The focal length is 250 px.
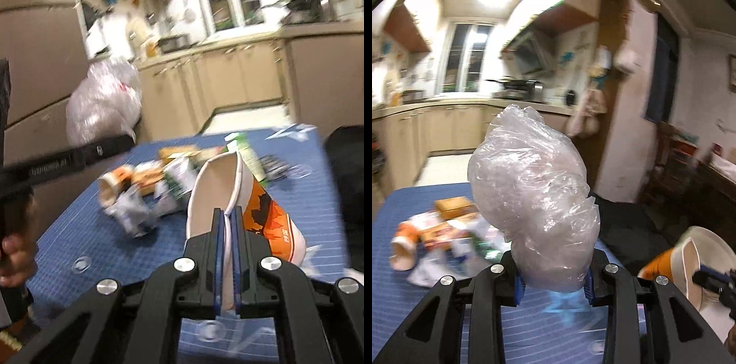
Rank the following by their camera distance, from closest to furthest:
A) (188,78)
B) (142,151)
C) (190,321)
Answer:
(190,321) < (142,151) < (188,78)

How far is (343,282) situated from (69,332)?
0.277 ft

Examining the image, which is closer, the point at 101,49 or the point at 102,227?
the point at 102,227

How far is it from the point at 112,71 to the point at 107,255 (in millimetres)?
301

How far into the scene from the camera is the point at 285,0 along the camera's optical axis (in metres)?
1.311

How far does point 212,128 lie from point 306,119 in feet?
4.499

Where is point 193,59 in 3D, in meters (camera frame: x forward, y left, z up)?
(2.176, -0.079, 1.169)

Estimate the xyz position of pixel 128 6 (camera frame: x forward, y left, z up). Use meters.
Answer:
(2.070, 0.652, 1.774)

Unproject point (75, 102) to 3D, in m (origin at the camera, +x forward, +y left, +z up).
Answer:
(0.207, 0.102, 0.069)

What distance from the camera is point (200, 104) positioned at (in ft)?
7.564

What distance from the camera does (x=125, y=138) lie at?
0.207 meters

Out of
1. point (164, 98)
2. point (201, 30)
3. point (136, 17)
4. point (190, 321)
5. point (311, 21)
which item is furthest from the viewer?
point (201, 30)

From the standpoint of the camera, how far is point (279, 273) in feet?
0.236

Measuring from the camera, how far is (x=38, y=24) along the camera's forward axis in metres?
0.595

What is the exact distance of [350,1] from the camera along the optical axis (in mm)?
999

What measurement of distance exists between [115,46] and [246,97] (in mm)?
1529

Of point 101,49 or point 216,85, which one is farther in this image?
point 216,85

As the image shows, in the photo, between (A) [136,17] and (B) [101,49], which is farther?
(A) [136,17]

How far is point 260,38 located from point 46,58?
7.342ft

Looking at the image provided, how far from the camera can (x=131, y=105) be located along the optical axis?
0.691 feet

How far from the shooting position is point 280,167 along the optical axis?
42.9 cm

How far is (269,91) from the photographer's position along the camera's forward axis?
96.65 inches

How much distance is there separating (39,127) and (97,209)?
1.160ft
